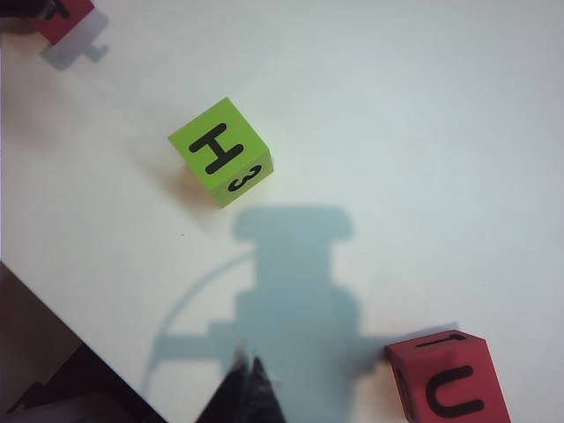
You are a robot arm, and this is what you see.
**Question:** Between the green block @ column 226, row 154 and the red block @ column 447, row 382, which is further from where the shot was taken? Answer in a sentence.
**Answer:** Between the red block @ column 447, row 382 and the green block @ column 226, row 154, the object deeper in the scene is the green block.

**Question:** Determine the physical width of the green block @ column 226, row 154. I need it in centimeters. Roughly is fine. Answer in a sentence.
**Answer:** Measured across, the green block @ column 226, row 154 comes to 5cm.

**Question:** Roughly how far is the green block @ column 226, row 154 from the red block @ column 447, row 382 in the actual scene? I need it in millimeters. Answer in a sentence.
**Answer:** distance from the green block @ column 226, row 154 to the red block @ column 447, row 382 is roughly 198mm

